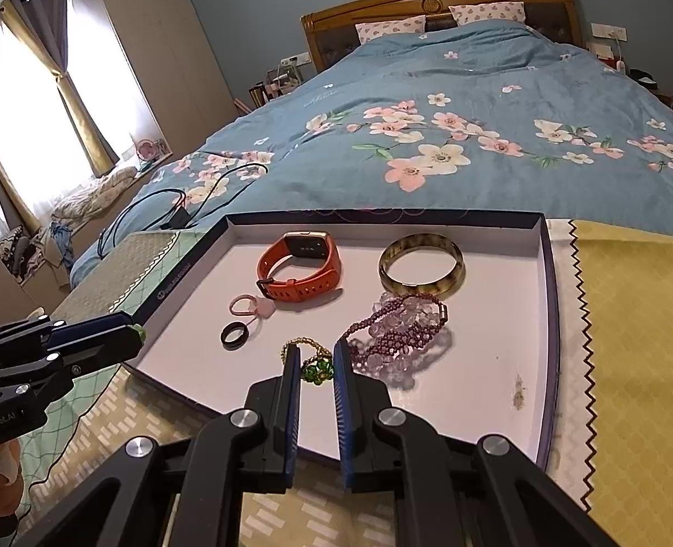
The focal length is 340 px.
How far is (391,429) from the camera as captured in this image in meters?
0.07

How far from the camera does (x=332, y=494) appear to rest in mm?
143

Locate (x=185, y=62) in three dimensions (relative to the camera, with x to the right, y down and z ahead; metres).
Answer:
(-1.191, -1.708, 2.143)

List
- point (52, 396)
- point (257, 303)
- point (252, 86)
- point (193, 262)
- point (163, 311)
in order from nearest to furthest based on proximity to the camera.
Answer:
point (52, 396), point (257, 303), point (163, 311), point (193, 262), point (252, 86)

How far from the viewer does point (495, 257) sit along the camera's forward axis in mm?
232

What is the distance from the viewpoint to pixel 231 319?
0.26 meters

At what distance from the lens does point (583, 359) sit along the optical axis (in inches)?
6.00

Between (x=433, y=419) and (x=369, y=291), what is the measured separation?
0.353ft

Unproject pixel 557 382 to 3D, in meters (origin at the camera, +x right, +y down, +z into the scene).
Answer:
(0.100, 0.049, 0.123)

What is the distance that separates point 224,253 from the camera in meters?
0.34

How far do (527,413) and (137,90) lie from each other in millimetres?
2706

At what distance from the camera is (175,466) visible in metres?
0.07

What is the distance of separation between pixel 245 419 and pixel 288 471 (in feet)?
0.06

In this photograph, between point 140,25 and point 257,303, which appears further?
point 140,25

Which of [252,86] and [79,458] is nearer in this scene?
[79,458]

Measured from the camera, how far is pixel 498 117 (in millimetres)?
660

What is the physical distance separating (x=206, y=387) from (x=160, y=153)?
2587 millimetres

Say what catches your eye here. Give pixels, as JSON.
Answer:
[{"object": "gold beaded ring", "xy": [316, 368]}]
